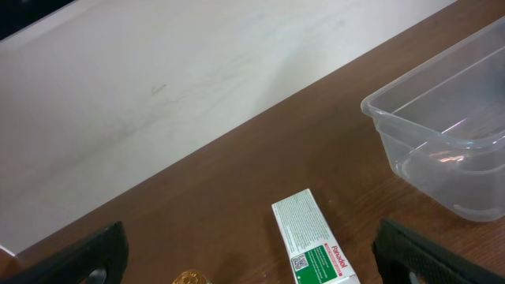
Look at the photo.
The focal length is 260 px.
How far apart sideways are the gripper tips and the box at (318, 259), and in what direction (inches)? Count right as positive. 2.3
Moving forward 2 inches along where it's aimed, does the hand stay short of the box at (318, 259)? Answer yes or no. yes
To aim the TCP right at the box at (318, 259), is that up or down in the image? down
